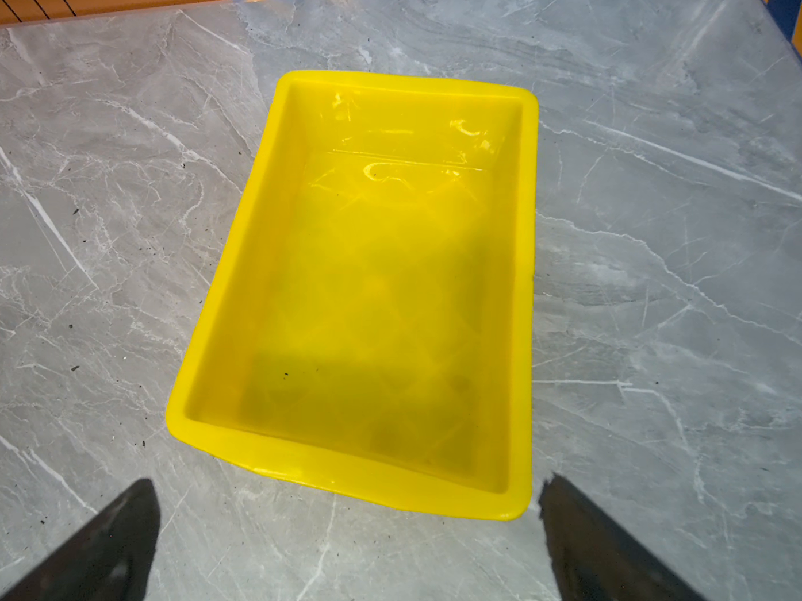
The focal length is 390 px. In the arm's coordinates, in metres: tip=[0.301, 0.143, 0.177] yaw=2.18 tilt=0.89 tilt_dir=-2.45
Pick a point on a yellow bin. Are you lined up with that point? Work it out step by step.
Yellow bin: pixel (222, 277)
Where the gripper would land, going straight down: (375, 488)
Error right in the image ≈ -0.087 m
Error up in the image ≈ 0.102 m
Image right, in the arm's axes = (cos(yaw), sin(yaw)) = (cos(2.18), sin(2.18)) = (-0.572, 0.820)
Image up, in the arm's axes = (-sin(yaw), cos(yaw)) = (-0.820, -0.572)
Move = error right × image right + error up × image up = -0.087 × (-0.572, 0.820) + 0.102 × (-0.820, -0.572) = (-0.034, -0.130) m
Target = tip + move = (0.301, 0.143) + (-0.034, -0.130) = (0.267, 0.013) m
Distance to move = √((-0.034)² + (-0.130)²) = 0.134 m
Lined up (within 0.02 m)? 0.134 ≥ 0.02, so no
